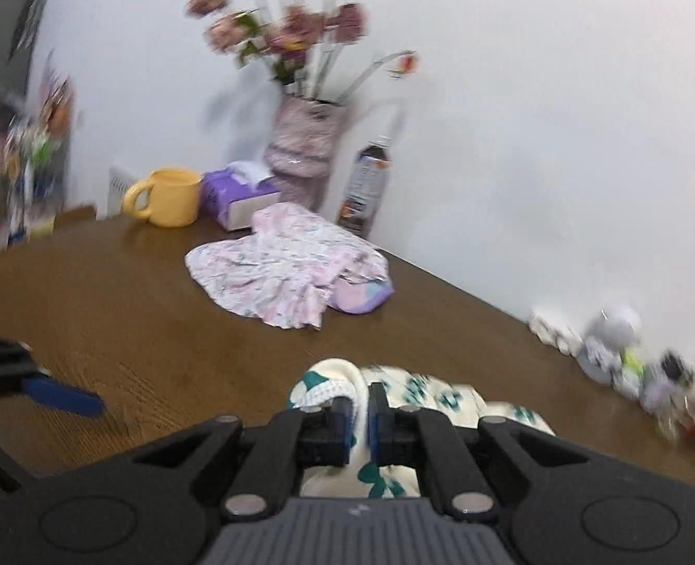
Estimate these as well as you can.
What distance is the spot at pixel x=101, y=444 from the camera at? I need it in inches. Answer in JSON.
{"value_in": 9.8}
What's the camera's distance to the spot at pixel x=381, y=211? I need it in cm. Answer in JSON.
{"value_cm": 77.0}
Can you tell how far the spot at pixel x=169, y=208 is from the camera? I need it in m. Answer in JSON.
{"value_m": 0.582}
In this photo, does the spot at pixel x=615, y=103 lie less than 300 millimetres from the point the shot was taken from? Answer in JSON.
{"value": false}
